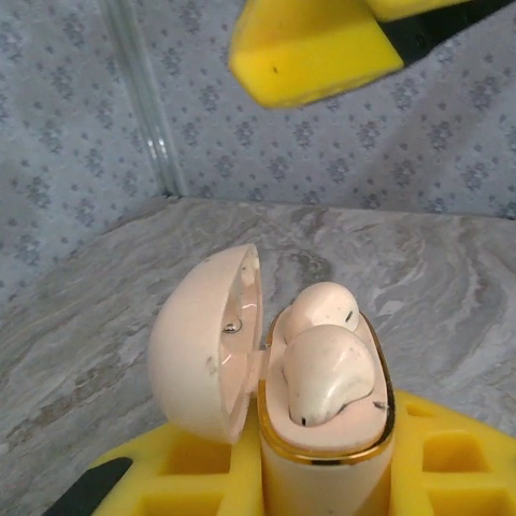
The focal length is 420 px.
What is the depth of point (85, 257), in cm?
64.5
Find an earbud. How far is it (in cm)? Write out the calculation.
Pixel: (329, 370)
Edge pixels: (321, 324), (336, 414)
Apparent size = sqrt((336 - 321)**2 + (414 - 324)**2) = 91 px
Physical size ~ 1.5 cm
Distance = focal length * physical size / apparent size = 420 * 1.5 / 91 = 6.9 cm
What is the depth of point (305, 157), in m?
0.759
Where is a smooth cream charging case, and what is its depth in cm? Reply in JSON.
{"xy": [327, 468], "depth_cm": 5.7}
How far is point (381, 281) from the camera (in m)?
0.528
